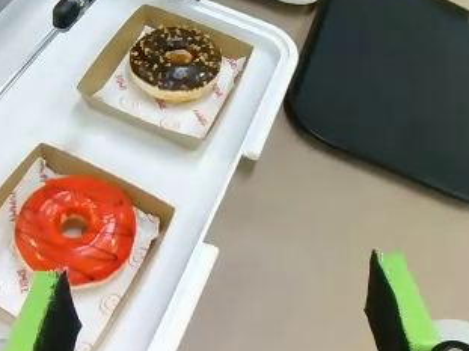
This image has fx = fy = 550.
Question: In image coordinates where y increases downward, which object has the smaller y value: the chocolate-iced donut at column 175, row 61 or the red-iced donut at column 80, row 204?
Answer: the chocolate-iced donut

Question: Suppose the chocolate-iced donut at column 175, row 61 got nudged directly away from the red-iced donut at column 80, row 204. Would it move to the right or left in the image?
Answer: right

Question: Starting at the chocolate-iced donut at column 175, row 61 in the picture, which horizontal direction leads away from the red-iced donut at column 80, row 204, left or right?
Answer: right

